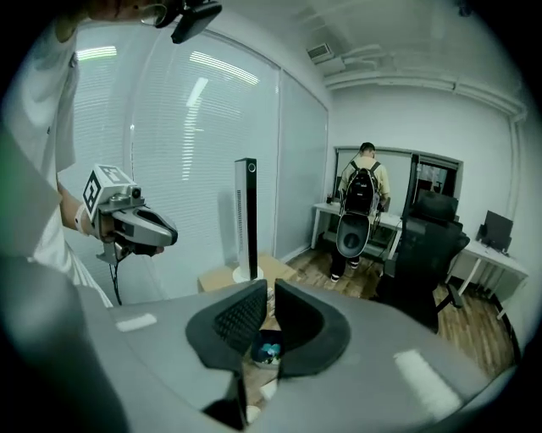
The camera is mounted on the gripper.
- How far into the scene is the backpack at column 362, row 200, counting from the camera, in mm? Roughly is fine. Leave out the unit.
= 1066
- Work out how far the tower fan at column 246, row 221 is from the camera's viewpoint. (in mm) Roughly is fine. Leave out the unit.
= 783
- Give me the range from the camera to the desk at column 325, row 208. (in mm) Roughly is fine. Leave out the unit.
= 1810
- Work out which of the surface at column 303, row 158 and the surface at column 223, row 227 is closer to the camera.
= surface at column 223, row 227
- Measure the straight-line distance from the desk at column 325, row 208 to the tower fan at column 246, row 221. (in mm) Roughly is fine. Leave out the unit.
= 1415
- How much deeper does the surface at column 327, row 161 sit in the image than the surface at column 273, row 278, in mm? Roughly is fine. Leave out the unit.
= 1030
